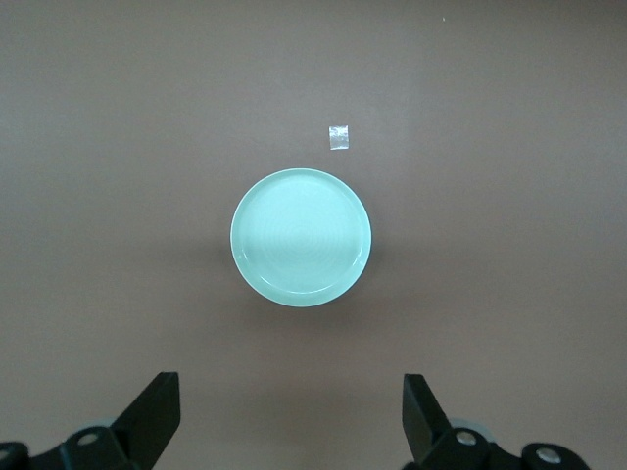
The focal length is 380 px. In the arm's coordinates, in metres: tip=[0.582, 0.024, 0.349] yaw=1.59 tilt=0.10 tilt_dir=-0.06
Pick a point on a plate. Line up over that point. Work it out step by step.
Plate: at (301, 235)
Spot straight below the gripper: (311, 237)
Offset right in the picture ≈ -0.014 m
Offset up in the picture ≈ 0.003 m
Picture right, in the arm's axes = (cos(yaw), sin(yaw)) = (cos(1.59), sin(1.59)) = (-0.019, 1.000)
Picture up, in the arm's axes = (-sin(yaw), cos(yaw)) = (-1.000, -0.019)
Move = offset right · picture right + offset up · picture up = -0.014 · (-0.019, 1.000) + 0.003 · (-1.000, -0.019) = (-0.003, -0.014) m
Target = tip + move = (0.582, 0.024) + (-0.003, -0.014) = (0.579, 0.010) m
Length of the move = √((-0.003)² + (-0.014)²) = 0.014 m
Lined up before moving (within 0.02 m)? 0.014 < 0.02, so yes
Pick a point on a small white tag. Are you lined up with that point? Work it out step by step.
Small white tag: at (338, 132)
Spot straight below the gripper: (311, 237)
Offset right in the picture ≈ 0.038 m
Offset up in the picture ≈ 0.136 m
Picture right, in the arm's axes = (cos(yaw), sin(yaw)) = (cos(1.59), sin(1.59)) = (-0.019, 1.000)
Picture up, in the arm's axes = (-sin(yaw), cos(yaw)) = (-1.000, -0.019)
Move = offset right · picture right + offset up · picture up = 0.038 · (-0.019, 1.000) + 0.136 · (-1.000, -0.019) = (-0.137, 0.035) m
Target = tip + move = (0.582, 0.024) + (-0.137, 0.035) = (0.445, 0.059) m
Length of the move = √((-0.137)² + 0.035²) = 0.141 m
Lined up (within 0.02 m)? 0.141 ≥ 0.02, so no
